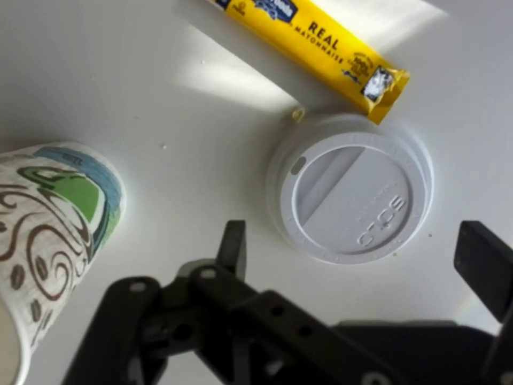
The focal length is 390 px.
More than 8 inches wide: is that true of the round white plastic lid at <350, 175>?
No
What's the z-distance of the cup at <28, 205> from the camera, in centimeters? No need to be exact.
Roughly 15 centimeters from the viewpoint.
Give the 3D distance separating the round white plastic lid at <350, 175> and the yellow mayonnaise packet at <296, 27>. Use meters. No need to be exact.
Somewhere around 0.08 meters.
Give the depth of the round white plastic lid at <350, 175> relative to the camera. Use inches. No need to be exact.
Roughly 8 inches from the viewpoint.
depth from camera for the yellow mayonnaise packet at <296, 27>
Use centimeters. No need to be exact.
Close to 18 centimeters.
